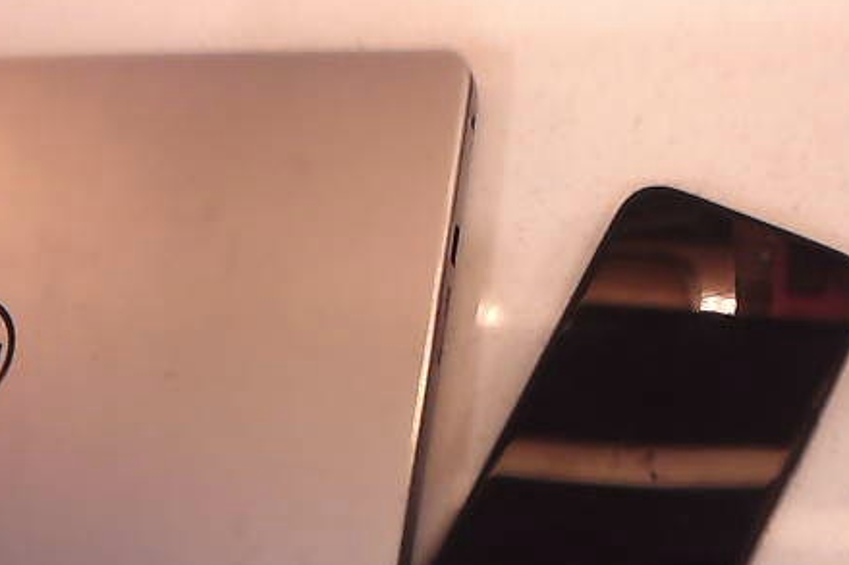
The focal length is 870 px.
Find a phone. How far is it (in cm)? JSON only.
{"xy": [649, 483], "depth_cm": 25.2}
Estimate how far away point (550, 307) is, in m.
0.28
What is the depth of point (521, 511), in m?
0.26
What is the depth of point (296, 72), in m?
0.30
